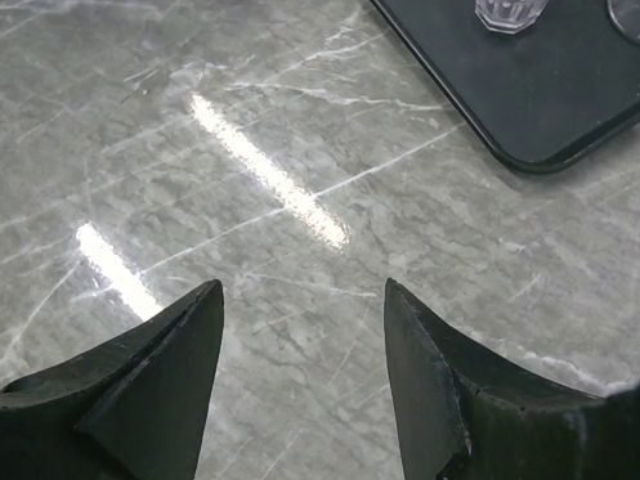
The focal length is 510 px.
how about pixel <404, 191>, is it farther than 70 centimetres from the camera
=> nope
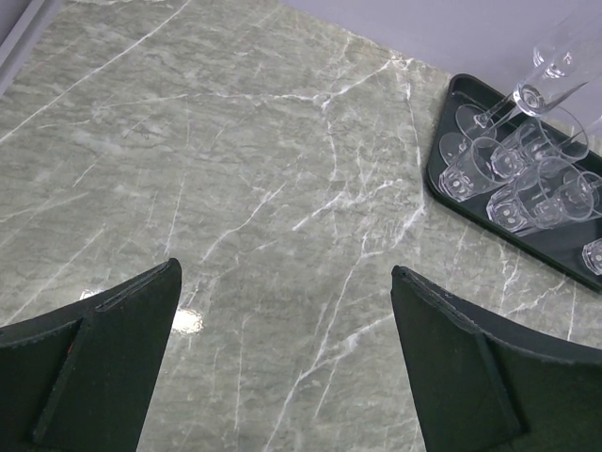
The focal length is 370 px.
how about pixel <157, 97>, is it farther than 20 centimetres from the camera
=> yep
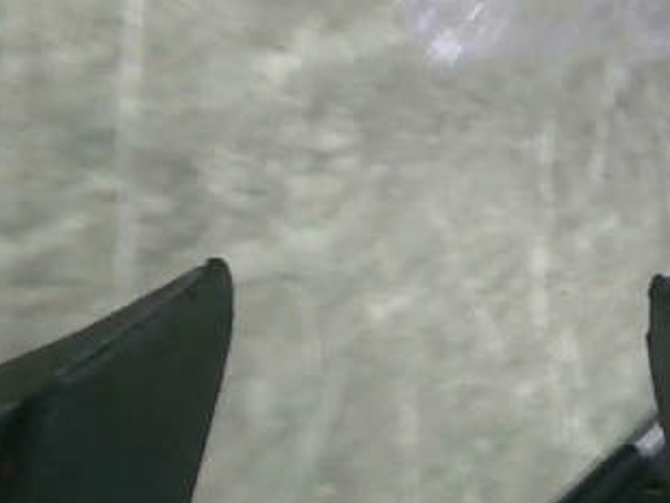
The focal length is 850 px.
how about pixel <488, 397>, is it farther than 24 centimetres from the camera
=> yep
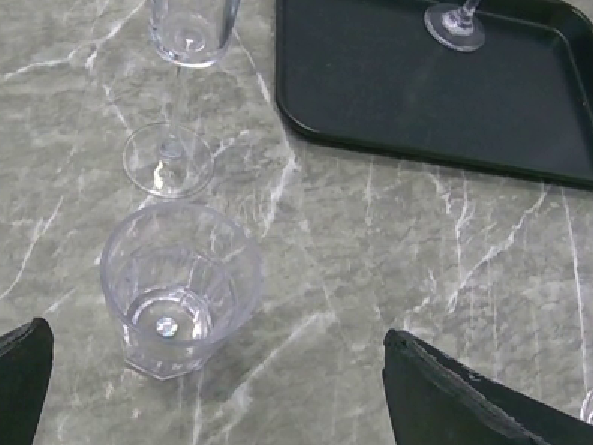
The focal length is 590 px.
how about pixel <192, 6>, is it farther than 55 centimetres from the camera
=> nope
